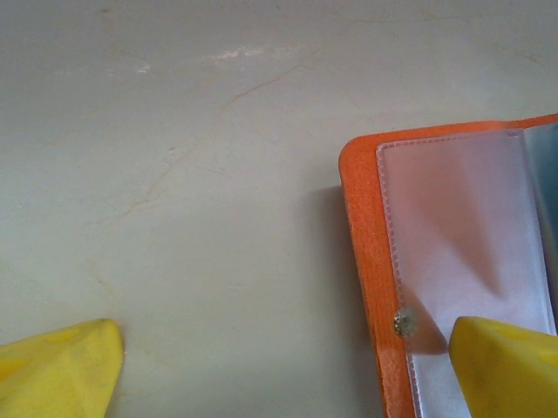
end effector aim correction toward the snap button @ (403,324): Right: 3.1 cm, up: 0.5 cm
